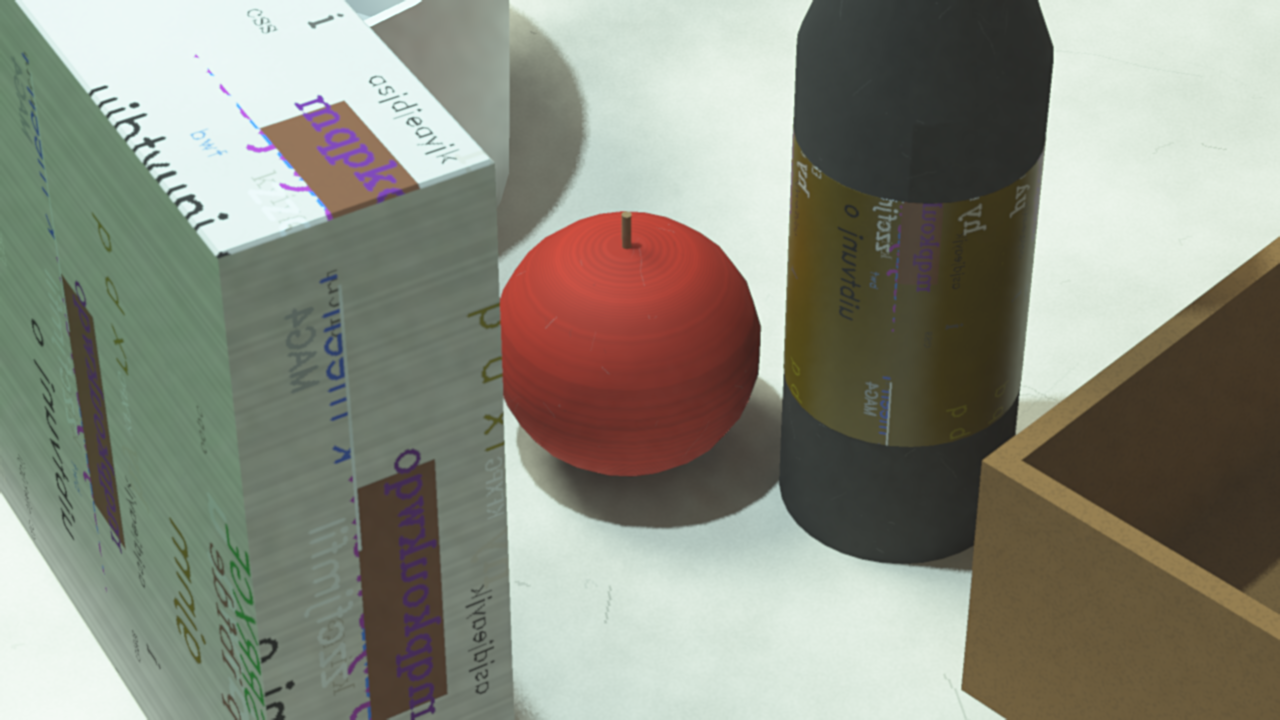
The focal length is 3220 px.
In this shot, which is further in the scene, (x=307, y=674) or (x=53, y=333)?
(x=53, y=333)

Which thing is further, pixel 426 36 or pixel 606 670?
pixel 426 36

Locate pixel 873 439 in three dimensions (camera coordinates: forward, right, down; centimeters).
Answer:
(79.0, 5.7, 2.0)

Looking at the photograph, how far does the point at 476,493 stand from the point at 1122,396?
17.3 centimetres

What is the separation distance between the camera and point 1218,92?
0.972 meters

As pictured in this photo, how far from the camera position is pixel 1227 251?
35.96 inches

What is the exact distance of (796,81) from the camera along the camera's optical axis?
2.468 feet

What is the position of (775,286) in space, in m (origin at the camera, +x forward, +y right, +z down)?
(0.901, 0.038, -0.021)

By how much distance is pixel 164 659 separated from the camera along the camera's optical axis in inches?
29.06

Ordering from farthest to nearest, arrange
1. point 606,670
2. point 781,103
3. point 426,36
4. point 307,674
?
point 781,103
point 426,36
point 606,670
point 307,674

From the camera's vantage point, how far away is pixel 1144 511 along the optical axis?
2.620 feet

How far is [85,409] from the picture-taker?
724mm

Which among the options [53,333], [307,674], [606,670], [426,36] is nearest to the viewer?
[307,674]

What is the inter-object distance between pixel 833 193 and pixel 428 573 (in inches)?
5.65

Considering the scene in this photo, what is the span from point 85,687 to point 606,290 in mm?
160

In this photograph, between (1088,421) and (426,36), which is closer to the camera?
(1088,421)

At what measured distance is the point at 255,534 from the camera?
2.106ft

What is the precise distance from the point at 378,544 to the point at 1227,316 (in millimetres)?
234

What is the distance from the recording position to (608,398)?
0.801 m

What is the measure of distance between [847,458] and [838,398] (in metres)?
0.018

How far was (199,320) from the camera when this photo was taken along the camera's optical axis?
0.620m

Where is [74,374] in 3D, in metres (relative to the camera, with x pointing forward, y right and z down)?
(0.723, -0.127, 0.003)

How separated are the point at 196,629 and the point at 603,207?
10.35 inches
